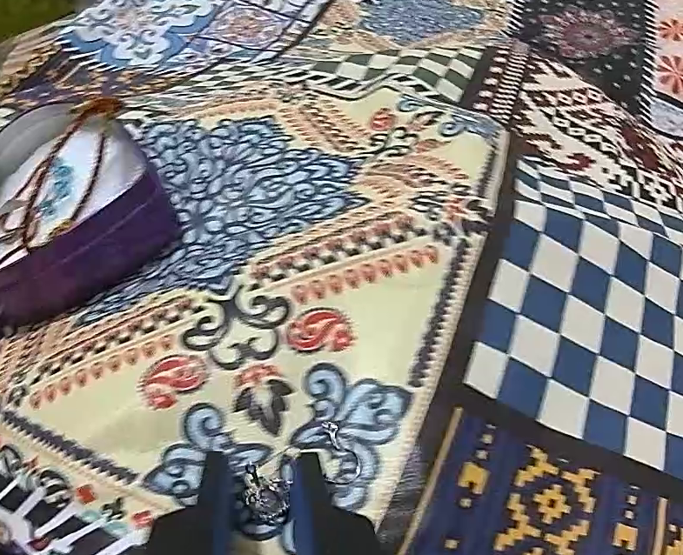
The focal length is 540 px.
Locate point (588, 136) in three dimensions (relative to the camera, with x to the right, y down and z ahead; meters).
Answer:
(0.140, -0.081, 0.273)

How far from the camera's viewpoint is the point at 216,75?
373 millimetres

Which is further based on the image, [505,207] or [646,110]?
[646,110]

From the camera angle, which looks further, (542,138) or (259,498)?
(542,138)

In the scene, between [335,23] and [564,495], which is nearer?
[564,495]

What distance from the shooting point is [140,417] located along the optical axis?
12.2 cm

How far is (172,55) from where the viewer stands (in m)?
0.413

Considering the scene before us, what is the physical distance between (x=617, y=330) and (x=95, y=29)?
1.513 ft

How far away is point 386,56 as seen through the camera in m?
0.300

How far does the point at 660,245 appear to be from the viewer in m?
0.175

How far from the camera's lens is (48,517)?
103 mm

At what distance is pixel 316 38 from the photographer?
447 mm

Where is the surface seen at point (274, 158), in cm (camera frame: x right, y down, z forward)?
(-2.7, -5.1, 22.4)

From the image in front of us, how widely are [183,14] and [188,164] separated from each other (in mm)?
307

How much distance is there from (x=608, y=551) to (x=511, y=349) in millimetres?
63

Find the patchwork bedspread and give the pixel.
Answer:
(572, 250)

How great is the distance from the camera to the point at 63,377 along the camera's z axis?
0.129 meters

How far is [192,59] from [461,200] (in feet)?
1.069
